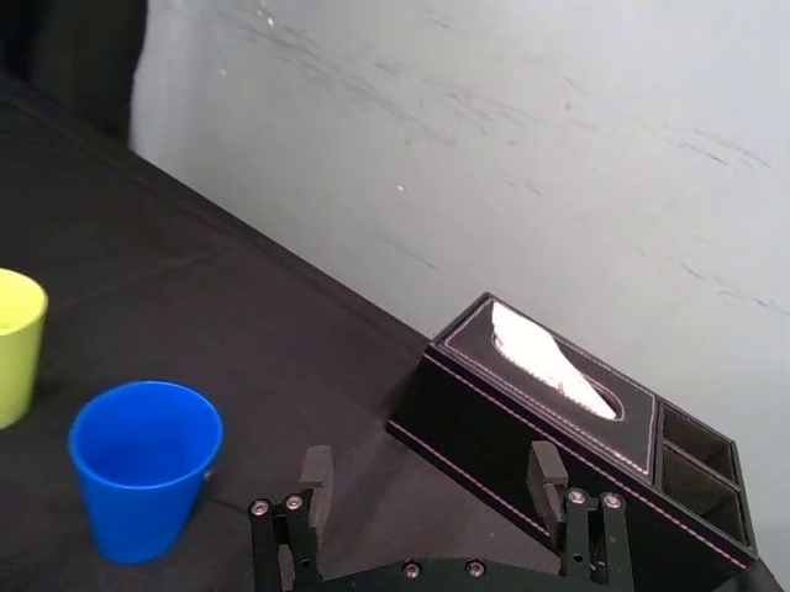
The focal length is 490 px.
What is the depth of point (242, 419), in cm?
35.5
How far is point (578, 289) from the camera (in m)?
0.689
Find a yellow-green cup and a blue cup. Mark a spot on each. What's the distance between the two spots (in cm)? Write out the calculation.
Yellow-green cup: at (15, 347), depth ≈ 25.5 cm
Blue cup: at (142, 463), depth ≈ 27.4 cm
Offset in the image plane ≈ 8.9 cm
Depth offset = 27.4 − 25.5 = 1.9 cm
Straight-line distance = √(offset in the image plane² + depth offset²) = √(8.9² + 1.9²) = 9.1 cm
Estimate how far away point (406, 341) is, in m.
0.512
